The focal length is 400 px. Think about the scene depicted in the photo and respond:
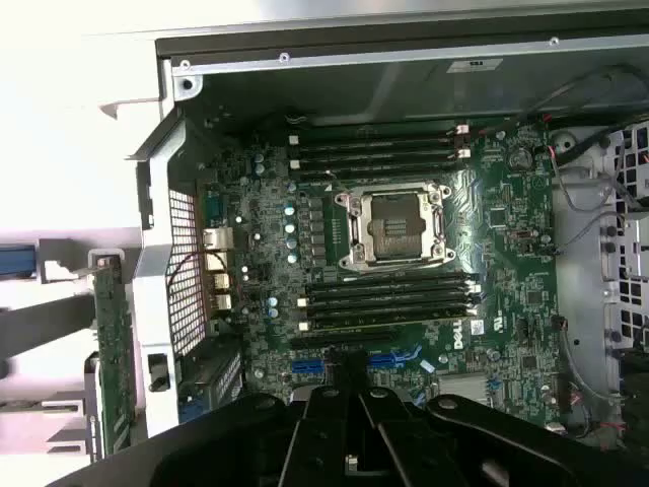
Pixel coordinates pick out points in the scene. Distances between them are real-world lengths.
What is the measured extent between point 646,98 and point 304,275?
1.016 feet

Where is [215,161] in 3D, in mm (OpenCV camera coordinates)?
(-90, -73, 334)

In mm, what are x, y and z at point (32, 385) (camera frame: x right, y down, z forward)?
(-266, 125, 362)

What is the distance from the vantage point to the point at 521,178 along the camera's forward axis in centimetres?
34.9

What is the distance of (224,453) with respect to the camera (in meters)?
0.092

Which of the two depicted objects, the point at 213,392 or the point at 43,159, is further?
the point at 43,159

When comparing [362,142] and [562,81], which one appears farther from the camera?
[362,142]

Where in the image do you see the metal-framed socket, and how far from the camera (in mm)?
(394, 226), 345 mm

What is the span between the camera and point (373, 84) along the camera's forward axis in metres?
0.260

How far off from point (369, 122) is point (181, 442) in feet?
1.002

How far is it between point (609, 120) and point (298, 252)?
1.010 feet

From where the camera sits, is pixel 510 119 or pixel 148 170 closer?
pixel 148 170

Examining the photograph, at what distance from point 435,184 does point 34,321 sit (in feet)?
1.085

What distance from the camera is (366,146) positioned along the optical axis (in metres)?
0.344

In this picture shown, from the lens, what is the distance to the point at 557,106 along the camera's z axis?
312mm

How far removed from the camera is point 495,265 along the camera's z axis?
351 mm

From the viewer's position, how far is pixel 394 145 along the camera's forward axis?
1.130ft

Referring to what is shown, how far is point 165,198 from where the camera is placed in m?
0.213
